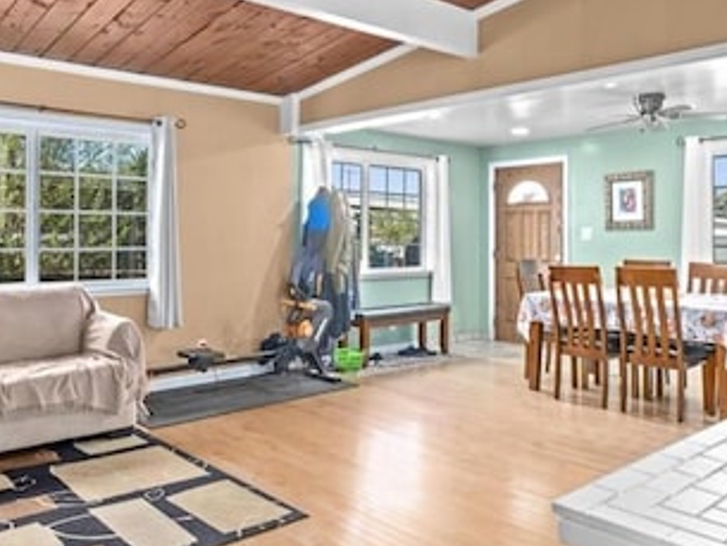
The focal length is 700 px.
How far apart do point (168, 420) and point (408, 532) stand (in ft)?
6.85

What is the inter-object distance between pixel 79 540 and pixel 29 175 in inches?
111

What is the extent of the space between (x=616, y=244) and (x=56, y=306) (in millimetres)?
5120

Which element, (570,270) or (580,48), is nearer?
(580,48)

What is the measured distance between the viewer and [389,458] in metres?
3.72

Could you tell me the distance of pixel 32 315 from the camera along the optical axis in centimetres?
412

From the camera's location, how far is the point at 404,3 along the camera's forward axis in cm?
395

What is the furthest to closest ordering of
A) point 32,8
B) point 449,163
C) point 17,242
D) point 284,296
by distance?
point 449,163 > point 284,296 > point 17,242 > point 32,8

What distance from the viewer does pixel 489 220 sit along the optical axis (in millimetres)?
7930

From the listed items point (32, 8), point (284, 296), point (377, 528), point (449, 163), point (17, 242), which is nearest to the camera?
point (377, 528)

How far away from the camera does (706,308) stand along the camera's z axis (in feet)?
14.9

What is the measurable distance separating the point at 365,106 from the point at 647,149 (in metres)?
3.01

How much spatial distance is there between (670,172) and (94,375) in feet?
17.3

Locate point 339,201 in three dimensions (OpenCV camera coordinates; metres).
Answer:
(-0.21, -0.61, 5.83)

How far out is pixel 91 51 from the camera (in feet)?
14.6

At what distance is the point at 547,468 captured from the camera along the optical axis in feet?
11.7

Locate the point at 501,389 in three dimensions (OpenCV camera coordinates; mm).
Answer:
(1022, 860, 5292)

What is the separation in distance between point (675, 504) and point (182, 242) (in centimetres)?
422

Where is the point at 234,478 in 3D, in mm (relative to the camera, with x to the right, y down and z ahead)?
(-623, 977, 3383)

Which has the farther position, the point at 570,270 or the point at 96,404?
the point at 570,270

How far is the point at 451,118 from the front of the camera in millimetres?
5929

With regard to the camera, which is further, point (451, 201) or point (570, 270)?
point (451, 201)

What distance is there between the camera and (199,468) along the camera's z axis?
11.5 feet
